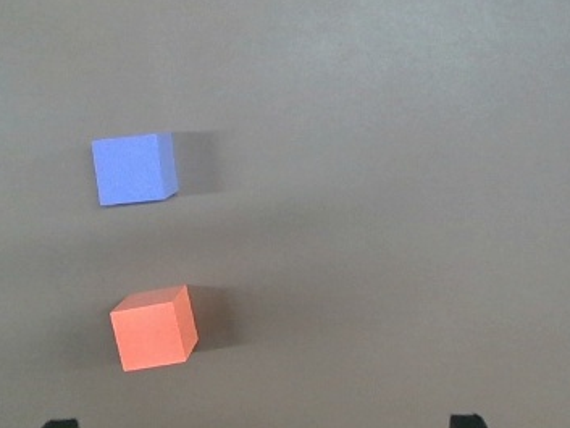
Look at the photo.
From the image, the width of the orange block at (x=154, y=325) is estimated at 75 mm.
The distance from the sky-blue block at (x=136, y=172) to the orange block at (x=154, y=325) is 147 mm.
